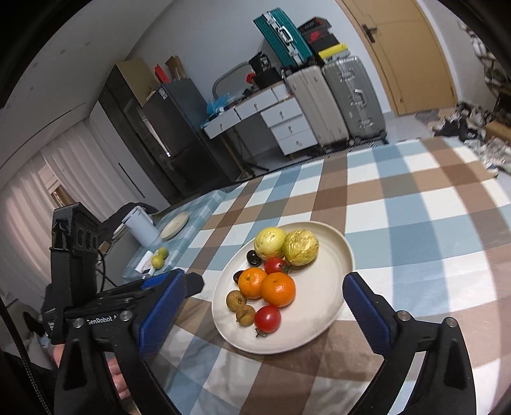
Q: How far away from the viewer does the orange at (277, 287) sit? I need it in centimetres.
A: about 21.2 centimetres
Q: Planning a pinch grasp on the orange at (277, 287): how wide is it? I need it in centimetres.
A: about 4.0 centimetres
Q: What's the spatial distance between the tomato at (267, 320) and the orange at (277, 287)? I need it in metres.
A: about 0.040 metres
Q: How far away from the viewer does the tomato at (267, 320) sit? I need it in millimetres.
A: about 194 millimetres
